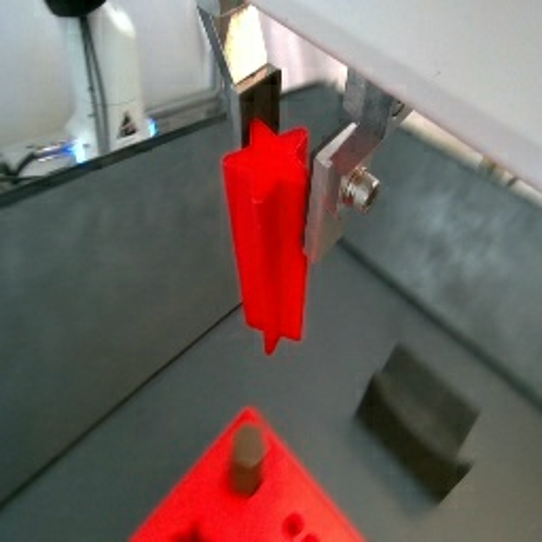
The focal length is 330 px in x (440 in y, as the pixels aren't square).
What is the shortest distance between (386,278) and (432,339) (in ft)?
0.369

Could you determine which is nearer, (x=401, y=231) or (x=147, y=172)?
(x=147, y=172)

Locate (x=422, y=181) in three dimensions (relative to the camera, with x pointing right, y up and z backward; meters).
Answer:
(0.288, 0.126, -0.601)

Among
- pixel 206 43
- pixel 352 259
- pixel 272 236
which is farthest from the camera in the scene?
pixel 206 43

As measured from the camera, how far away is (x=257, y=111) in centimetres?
13.5

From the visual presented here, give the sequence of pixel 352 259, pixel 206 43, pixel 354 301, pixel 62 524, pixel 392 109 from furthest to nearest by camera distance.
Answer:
pixel 206 43, pixel 352 259, pixel 354 301, pixel 62 524, pixel 392 109

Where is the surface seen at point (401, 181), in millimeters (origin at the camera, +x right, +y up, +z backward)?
(255, 129, -616)

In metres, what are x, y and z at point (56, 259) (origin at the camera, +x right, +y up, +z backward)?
(-0.235, 0.012, -0.371)

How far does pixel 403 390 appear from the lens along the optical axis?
0.467m

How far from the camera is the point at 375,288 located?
1.947ft

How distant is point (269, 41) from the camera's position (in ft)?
2.918

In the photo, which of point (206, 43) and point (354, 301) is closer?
point (354, 301)

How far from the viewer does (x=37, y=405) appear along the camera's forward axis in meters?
0.353

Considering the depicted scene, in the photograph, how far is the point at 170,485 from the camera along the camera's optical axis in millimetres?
365

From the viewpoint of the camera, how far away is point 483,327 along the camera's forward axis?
527 mm

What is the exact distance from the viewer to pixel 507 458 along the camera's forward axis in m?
0.434

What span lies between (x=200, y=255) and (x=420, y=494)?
0.367 m

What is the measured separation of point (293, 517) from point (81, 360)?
0.880 feet

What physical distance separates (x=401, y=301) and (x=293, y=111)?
32.3 centimetres

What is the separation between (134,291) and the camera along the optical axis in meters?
0.425

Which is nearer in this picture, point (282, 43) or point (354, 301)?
point (354, 301)

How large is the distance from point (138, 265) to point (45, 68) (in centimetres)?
54.4

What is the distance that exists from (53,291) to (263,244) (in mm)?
336
